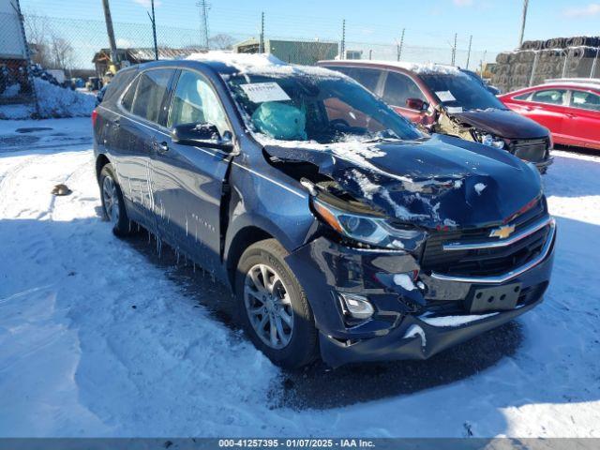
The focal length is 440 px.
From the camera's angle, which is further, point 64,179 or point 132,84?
point 64,179

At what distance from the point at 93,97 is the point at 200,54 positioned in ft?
51.3

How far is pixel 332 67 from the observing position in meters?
8.41

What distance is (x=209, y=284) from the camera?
12.9 feet

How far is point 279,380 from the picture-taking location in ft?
8.94

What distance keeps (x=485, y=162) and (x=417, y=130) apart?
94 centimetres

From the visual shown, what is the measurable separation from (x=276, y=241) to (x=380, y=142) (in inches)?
44.4

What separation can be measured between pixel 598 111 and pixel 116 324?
35.4 ft

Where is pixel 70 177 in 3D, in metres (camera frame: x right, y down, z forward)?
(-3.75, -0.77, 7.25)

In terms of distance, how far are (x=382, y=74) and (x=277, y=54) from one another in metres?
15.2

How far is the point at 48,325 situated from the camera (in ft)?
10.5

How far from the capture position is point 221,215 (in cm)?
304

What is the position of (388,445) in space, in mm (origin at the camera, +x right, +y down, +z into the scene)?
(453, 1129, 2268)

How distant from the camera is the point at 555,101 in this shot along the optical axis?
1042 centimetres

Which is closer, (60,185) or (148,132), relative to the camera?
(148,132)

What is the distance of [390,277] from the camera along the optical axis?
7.35ft

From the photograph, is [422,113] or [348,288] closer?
[348,288]

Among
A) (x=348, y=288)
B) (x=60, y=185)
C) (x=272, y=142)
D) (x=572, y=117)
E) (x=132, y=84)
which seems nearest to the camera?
(x=348, y=288)

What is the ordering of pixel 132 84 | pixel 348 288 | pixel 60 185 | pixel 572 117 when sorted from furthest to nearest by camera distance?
pixel 572 117 > pixel 60 185 > pixel 132 84 > pixel 348 288

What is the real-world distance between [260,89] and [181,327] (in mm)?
1856

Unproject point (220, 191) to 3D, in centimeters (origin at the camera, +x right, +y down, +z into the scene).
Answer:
(-54, -23, 301)

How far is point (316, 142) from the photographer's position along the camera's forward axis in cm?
305

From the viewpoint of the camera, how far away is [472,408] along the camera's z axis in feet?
8.24
